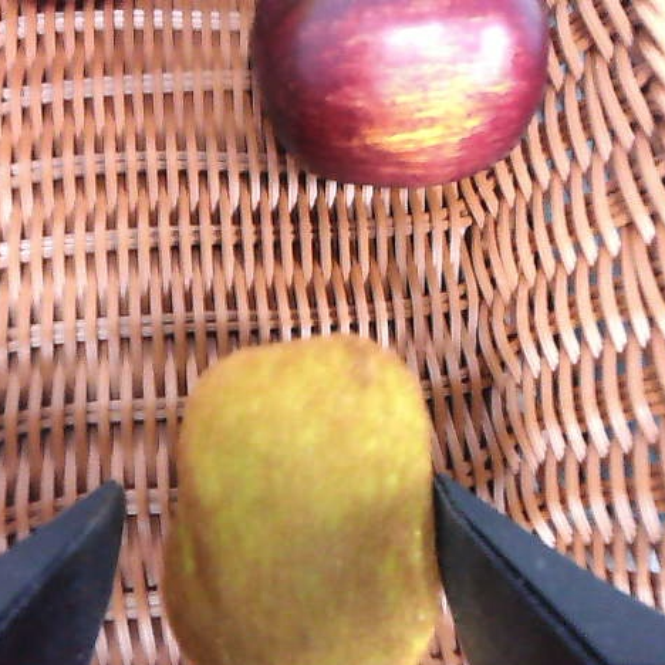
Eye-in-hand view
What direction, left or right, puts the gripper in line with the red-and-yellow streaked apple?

right

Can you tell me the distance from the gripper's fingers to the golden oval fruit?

1.4cm

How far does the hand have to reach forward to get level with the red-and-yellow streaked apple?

3.5cm

